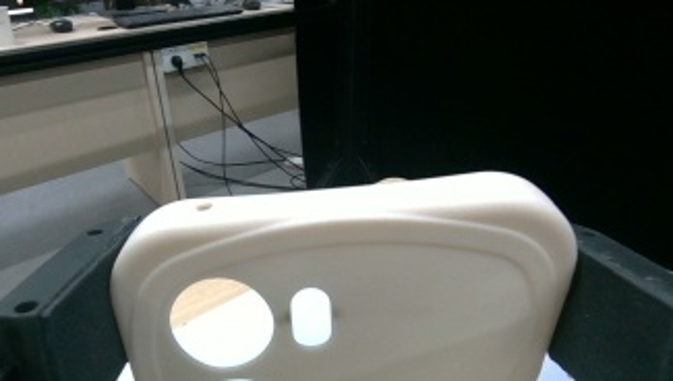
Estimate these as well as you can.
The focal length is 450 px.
Estimate how far from the lens the beige phone case at (344, 311) is. Reply in plain English.
Answer: I'd estimate 8.0 cm.
Roughly how far is the beige phone case at (344, 311) from the spot at (591, 179) in the actual scene? Reply in plain English.
Answer: My estimate is 112.0 cm.
camera to the spot at (531, 226) distance pls
Reply in plain English.
Answer: Approximately 7.9 cm.
